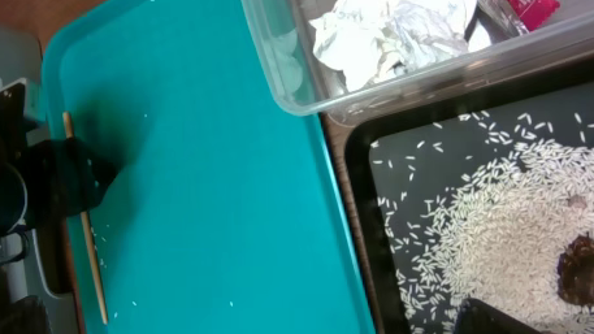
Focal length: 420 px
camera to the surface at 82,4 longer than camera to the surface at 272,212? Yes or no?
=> yes
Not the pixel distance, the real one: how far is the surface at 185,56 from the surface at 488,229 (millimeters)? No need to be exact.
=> about 299 mm
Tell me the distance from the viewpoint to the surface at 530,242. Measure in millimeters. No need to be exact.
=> about 300 mm
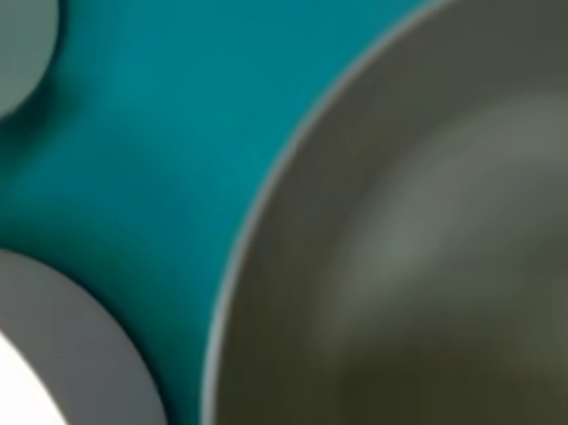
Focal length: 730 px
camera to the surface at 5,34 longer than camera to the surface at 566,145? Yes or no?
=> yes
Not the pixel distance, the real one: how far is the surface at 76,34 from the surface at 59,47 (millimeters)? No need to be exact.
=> about 6 mm
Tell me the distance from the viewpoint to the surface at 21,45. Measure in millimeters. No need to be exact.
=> about 158 mm
